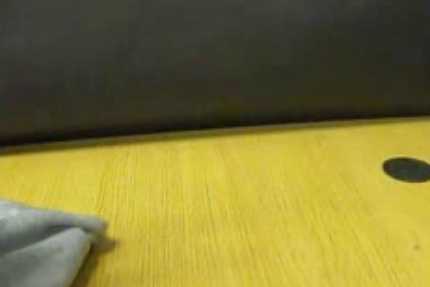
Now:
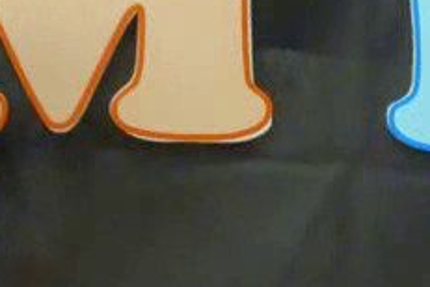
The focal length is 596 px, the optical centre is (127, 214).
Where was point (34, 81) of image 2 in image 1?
out of view
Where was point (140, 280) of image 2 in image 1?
[29, 1]
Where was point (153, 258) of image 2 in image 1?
out of view
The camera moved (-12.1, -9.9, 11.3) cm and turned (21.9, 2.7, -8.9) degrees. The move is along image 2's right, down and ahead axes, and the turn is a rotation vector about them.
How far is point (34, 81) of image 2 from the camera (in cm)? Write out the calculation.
In image 1: out of view, so can't triangulate
Depth by eye ≈ 49.2 cm
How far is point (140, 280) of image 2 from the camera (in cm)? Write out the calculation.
In image 1: (29, 1)
Lens distortion: too large to triangulate
Depth by eye ≈ 52.3 cm
